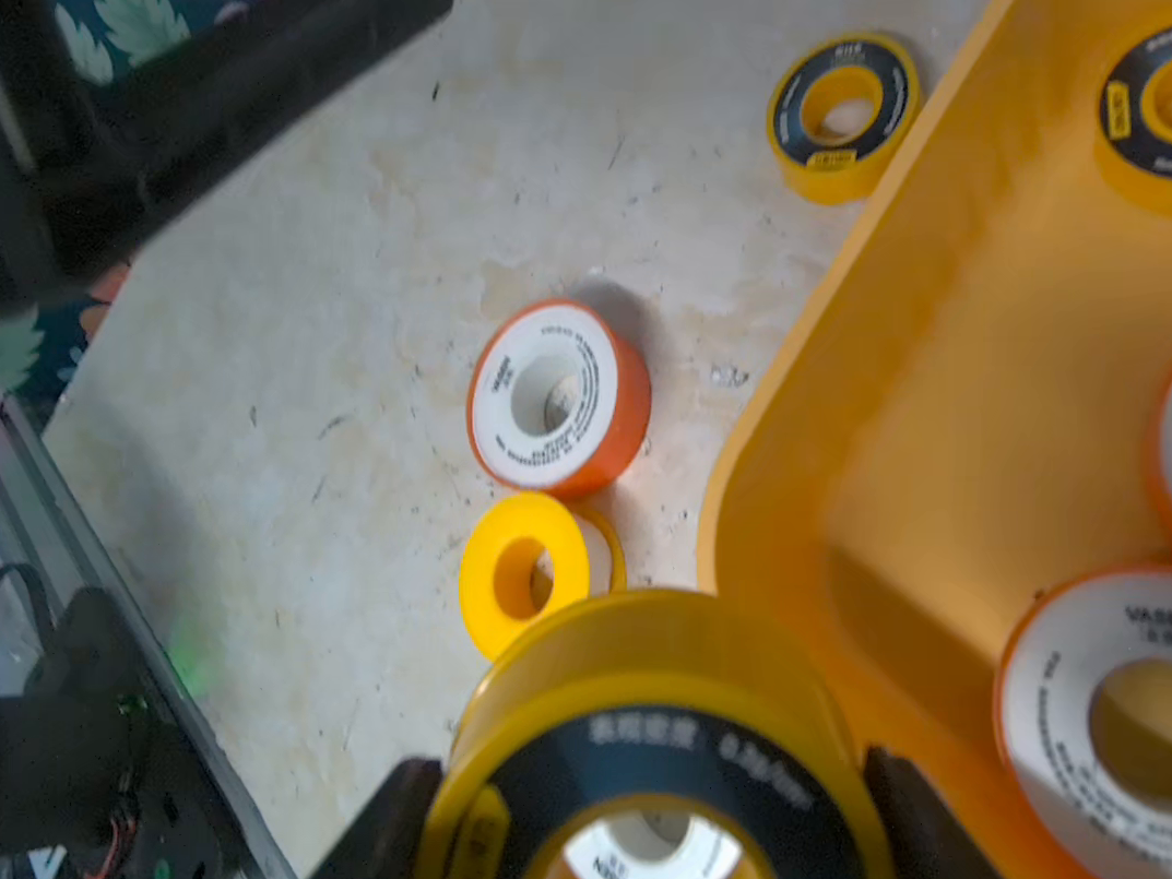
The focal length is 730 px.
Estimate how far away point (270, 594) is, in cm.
35.1
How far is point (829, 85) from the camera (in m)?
0.26
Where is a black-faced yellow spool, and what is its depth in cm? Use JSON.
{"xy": [639, 673], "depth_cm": 7.4}
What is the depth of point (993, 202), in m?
0.22
